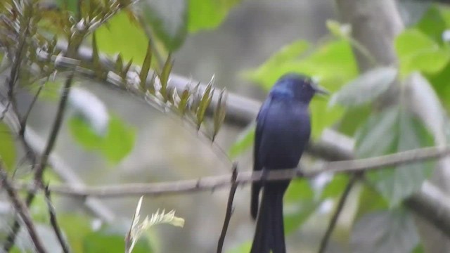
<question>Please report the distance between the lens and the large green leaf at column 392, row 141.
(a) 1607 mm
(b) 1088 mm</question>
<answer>b</answer>
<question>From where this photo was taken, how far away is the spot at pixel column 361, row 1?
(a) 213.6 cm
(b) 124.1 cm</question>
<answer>b</answer>
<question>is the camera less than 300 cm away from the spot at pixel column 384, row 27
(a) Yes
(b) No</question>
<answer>a</answer>
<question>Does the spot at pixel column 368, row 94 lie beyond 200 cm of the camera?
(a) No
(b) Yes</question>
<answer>a</answer>
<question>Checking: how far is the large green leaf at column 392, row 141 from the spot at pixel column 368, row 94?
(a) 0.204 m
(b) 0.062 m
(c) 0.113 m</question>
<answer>b</answer>
